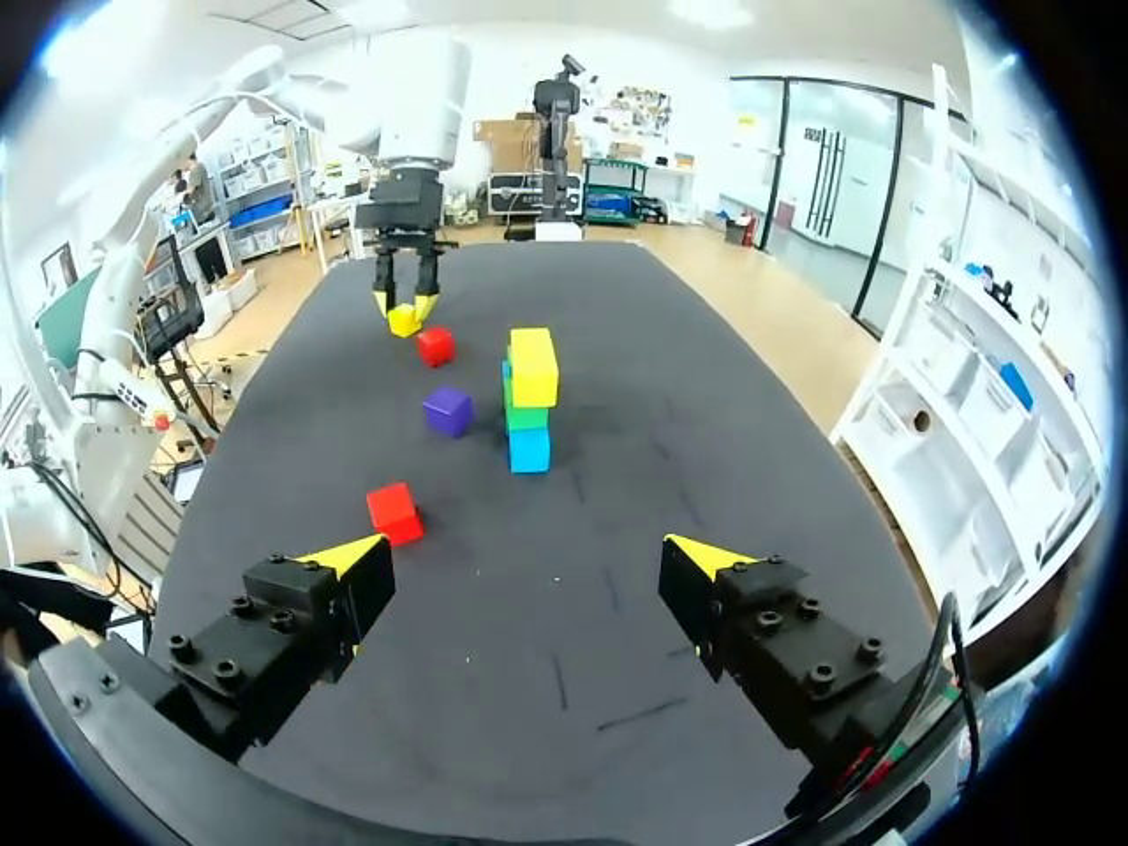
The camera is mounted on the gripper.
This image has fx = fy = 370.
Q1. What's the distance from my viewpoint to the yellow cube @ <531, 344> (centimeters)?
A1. 27.5 cm

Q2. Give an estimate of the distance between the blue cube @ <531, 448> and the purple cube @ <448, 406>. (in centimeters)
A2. 8.2 cm

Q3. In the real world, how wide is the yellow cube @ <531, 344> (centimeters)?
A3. 3.1 cm

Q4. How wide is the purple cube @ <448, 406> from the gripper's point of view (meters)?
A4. 0.044 m

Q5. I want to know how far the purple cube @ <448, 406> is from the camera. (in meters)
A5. 0.311 m

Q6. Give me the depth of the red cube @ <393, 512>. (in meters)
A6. 0.230 m

